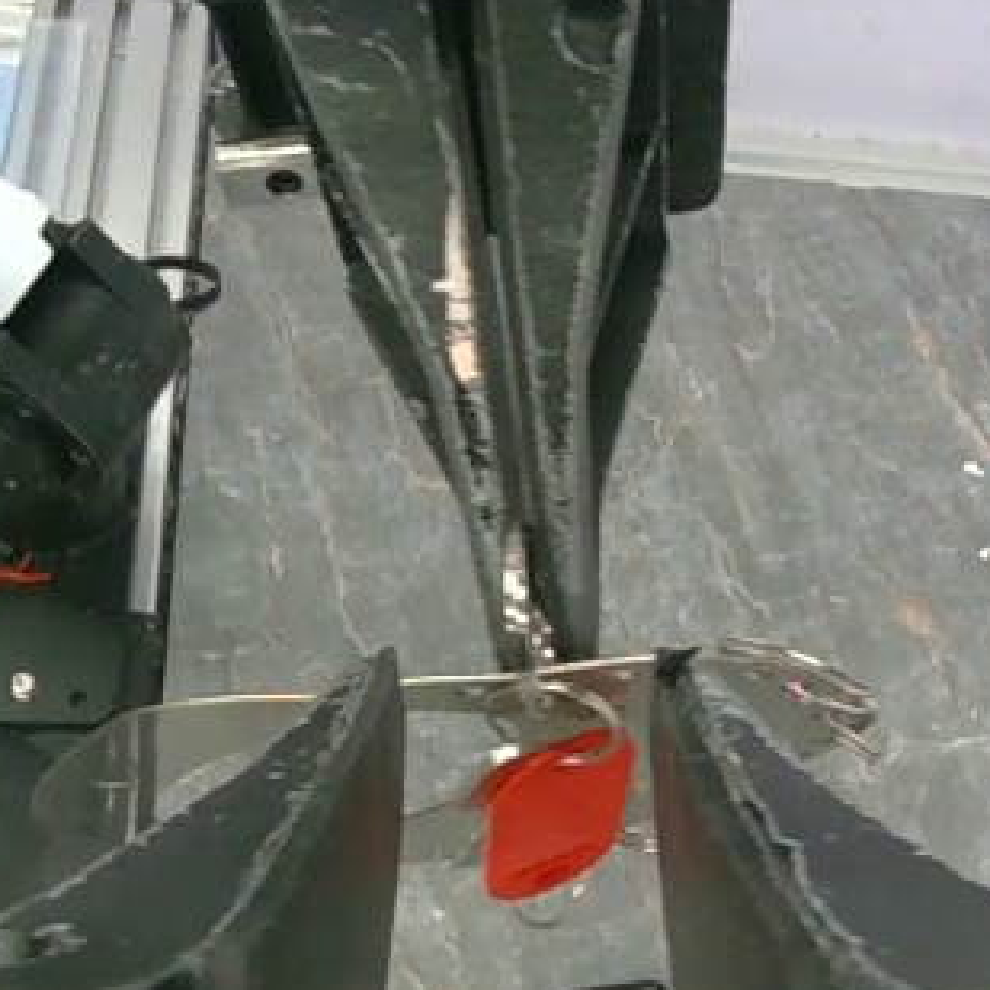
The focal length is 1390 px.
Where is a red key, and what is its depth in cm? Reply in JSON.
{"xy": [562, 786], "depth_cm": 17.5}
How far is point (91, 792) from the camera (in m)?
0.523
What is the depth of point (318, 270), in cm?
67.0
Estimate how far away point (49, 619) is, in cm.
54.7
